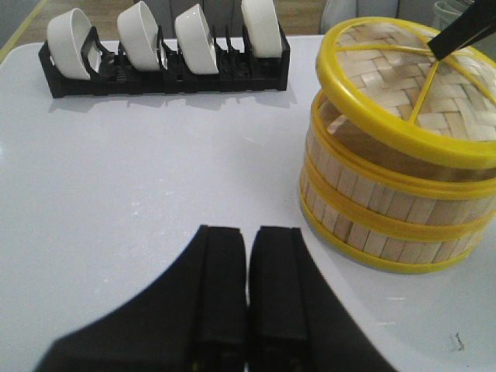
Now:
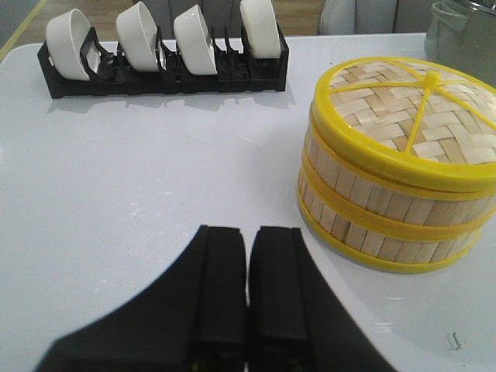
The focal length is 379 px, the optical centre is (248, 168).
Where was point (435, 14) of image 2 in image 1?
[437, 13]
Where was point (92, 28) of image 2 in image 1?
[93, 27]
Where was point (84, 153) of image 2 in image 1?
[85, 152]
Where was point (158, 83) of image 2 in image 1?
[159, 82]
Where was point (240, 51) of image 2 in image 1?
[241, 50]
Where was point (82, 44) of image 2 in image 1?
[83, 44]
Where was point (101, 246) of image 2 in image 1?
[103, 246]
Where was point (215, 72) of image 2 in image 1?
[216, 71]
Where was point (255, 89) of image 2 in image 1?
[256, 88]
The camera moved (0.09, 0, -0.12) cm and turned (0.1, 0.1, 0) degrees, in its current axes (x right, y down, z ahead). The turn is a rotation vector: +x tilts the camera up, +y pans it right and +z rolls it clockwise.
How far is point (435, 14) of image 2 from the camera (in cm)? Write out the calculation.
In image 1: (437, 13)
Lens distortion: small
Without the rotation = (437, 13) rotated by (-0.1, -0.1, 0) degrees = (436, 14)
Shift in x = 436 − 435 = 1 px, too small to triangulate
Estimated depth ≈ 67.5 cm
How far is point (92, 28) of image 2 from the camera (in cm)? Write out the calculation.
In image 1: (93, 27)
Lens distortion: small
Without the rotation = (93, 27) rotated by (-0.1, -0.1, 0) degrees = (92, 28)
Shift in x = 92 − 92 = 0 px, too small to triangulate
Estimated depth ≈ 68.0 cm
